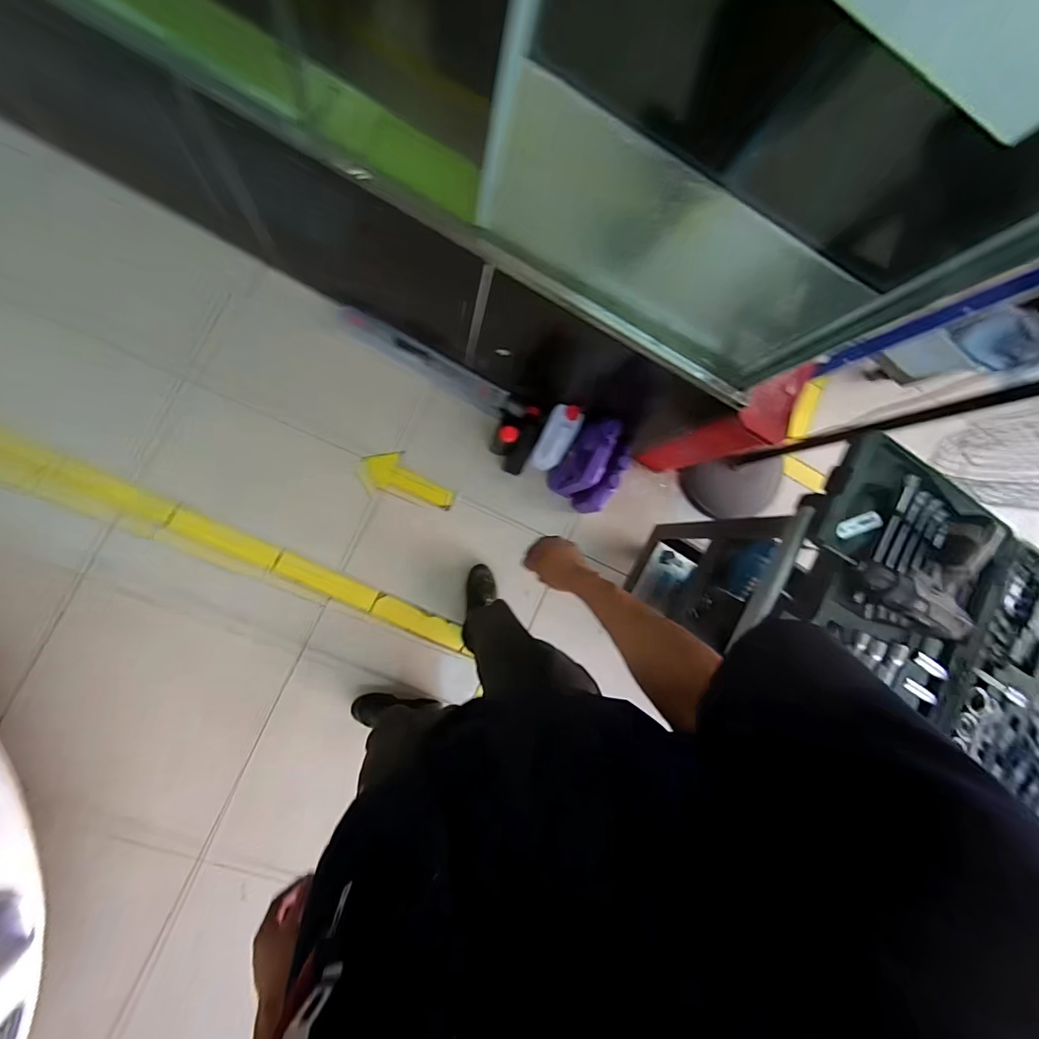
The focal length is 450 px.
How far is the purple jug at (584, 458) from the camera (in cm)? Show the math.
Edges: (616, 420), (560, 495)
Actual span ≈ 27.3 cm
Apparent span = √((616 - 560)² + (495 - 420)²) = 94 px
Depth = focal length × actual span / apparent span = 450 × 27.3 / 94 = 130.7 cm
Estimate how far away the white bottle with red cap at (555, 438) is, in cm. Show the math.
Edges: (573, 404), (539, 471)
Actual span ≈ 21.7 cm
Apparent span = √((573 - 539)² + (471 - 404)²) = 75 px
Depth = focal length × actual span / apparent span = 450 × 21.7 / 75 = 130.2 cm
